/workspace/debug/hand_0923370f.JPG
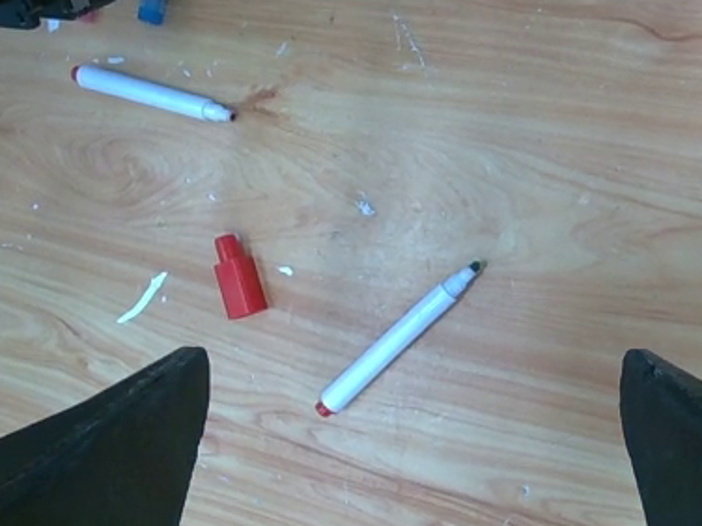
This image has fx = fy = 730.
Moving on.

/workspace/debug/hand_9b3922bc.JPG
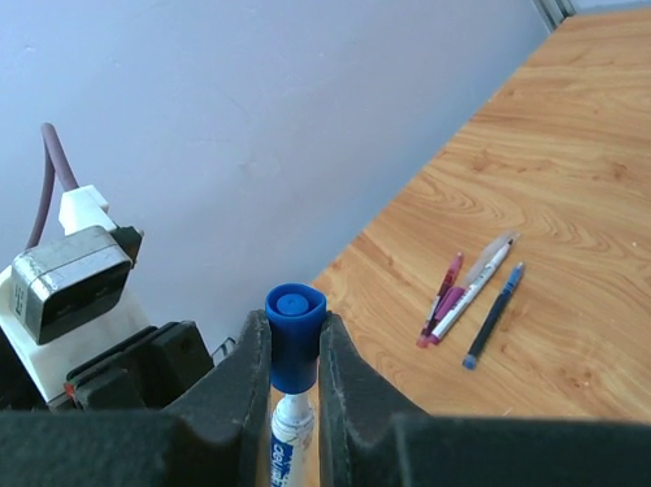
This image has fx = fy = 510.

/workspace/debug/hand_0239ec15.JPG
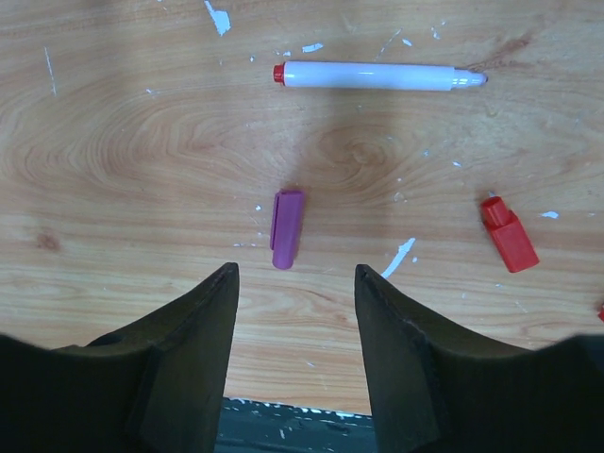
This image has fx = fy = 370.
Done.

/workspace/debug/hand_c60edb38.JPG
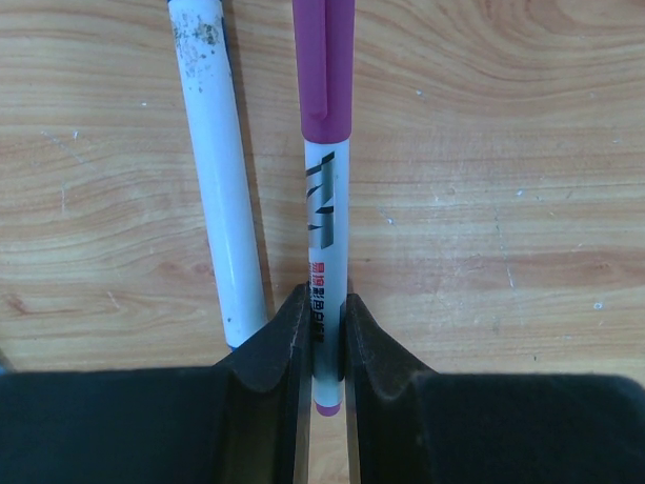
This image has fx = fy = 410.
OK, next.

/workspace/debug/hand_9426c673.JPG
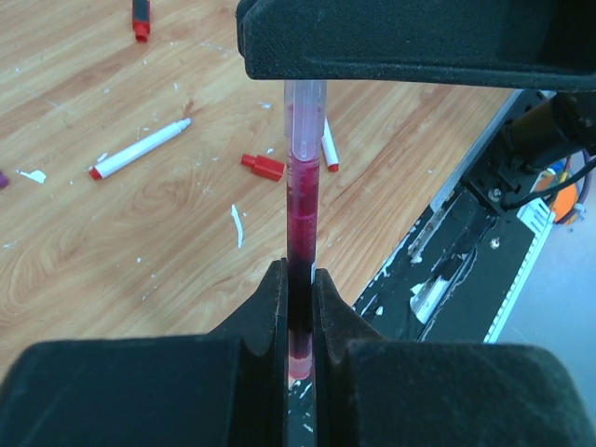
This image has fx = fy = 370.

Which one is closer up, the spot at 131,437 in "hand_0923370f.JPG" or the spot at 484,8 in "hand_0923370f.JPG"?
spot at 131,437 in "hand_0923370f.JPG"

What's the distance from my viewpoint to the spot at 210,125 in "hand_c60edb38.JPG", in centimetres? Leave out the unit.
12.2

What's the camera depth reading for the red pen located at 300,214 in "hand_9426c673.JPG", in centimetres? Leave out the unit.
11.2

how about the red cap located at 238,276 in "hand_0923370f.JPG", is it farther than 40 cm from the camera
No.

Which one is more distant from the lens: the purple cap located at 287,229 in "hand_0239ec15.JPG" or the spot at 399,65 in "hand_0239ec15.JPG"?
purple cap located at 287,229 in "hand_0239ec15.JPG"

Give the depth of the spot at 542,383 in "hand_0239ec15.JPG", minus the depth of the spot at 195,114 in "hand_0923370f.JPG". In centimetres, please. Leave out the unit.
-27.0

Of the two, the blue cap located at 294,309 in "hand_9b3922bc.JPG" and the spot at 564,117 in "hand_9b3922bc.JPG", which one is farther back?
spot at 564,117 in "hand_9b3922bc.JPG"

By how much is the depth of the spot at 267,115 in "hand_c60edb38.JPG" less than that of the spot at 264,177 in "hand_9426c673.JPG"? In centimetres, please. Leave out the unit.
16.3

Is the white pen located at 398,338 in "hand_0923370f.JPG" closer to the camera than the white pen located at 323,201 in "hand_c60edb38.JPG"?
No.

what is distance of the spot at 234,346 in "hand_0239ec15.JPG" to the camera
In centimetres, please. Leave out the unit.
22.9

